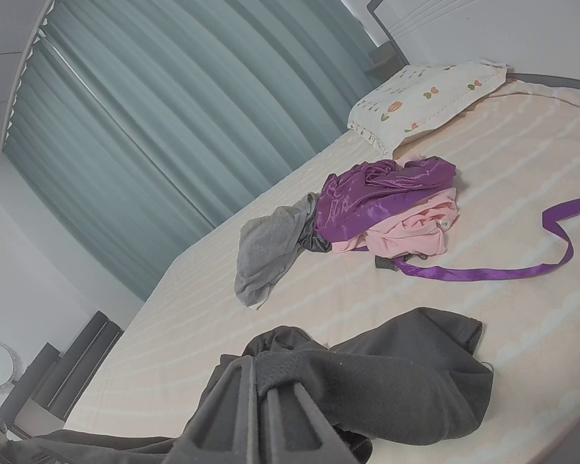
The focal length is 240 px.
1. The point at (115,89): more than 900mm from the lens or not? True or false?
True.
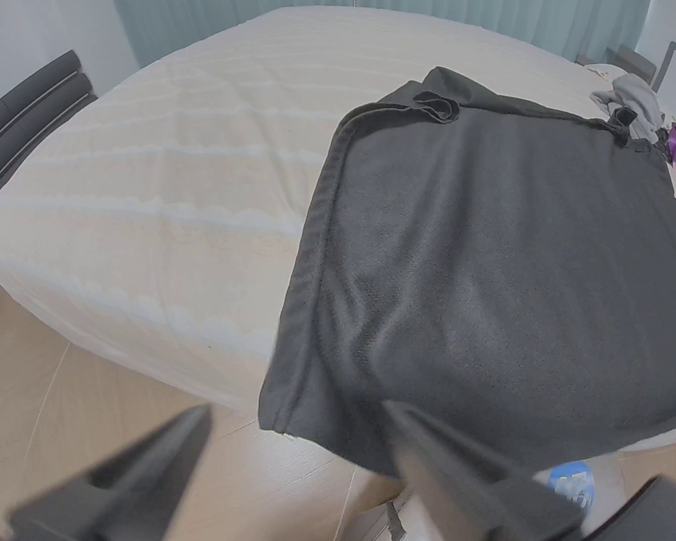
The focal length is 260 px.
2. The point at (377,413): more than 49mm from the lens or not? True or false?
True.
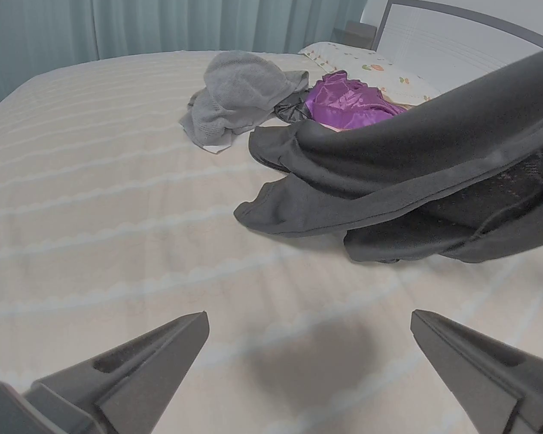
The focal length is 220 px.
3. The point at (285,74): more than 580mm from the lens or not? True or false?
False.
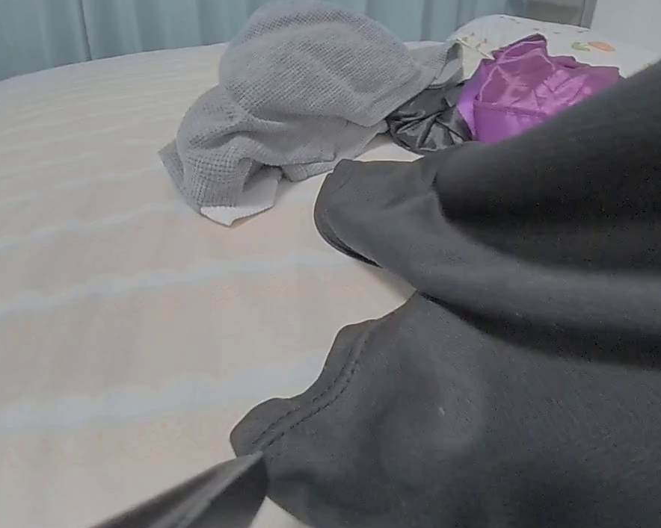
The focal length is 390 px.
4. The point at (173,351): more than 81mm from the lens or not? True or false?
True.
